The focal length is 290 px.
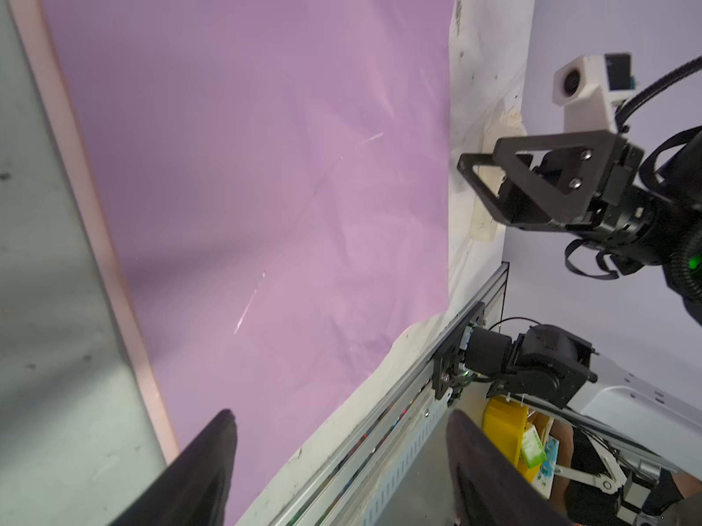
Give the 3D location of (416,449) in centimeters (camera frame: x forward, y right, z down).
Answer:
(38.3, 8.3, 22.3)

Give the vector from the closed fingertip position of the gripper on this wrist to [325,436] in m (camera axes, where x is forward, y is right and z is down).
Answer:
(0.121, -0.016, 0.068)

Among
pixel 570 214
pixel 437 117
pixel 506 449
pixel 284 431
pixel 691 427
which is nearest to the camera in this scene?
pixel 284 431

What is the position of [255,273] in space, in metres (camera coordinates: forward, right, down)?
(0.143, -0.046, 0.004)

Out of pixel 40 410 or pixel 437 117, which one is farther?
pixel 437 117

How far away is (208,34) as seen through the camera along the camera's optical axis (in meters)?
0.107

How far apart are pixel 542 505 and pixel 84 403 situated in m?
0.135

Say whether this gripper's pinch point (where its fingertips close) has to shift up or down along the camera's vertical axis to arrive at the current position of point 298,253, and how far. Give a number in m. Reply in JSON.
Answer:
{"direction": "up", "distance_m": 0.055}

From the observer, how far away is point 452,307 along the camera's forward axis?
406mm

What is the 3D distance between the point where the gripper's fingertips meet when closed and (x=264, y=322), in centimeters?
7.4

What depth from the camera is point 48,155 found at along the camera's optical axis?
0.266 ft

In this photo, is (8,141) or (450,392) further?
(450,392)

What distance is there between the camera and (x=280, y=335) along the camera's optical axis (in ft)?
0.532

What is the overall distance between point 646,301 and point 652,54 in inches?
15.76

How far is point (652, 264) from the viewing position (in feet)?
0.918

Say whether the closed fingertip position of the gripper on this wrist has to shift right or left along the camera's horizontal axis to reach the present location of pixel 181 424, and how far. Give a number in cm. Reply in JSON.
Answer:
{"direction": "left", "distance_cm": 7.0}

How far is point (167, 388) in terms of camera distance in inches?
4.71

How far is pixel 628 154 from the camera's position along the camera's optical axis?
225mm

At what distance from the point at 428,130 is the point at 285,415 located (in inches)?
9.18

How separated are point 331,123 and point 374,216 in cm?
7.1

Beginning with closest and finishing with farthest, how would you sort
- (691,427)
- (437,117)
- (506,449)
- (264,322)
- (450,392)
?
(264,322), (437,117), (691,427), (450,392), (506,449)

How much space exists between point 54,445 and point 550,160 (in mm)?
347

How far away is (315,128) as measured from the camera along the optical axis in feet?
0.507

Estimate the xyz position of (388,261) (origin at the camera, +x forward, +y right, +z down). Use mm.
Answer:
(241, 30, -1)

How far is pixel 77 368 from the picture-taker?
9.5cm

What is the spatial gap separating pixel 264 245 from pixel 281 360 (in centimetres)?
6.3

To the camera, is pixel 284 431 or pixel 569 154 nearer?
pixel 284 431
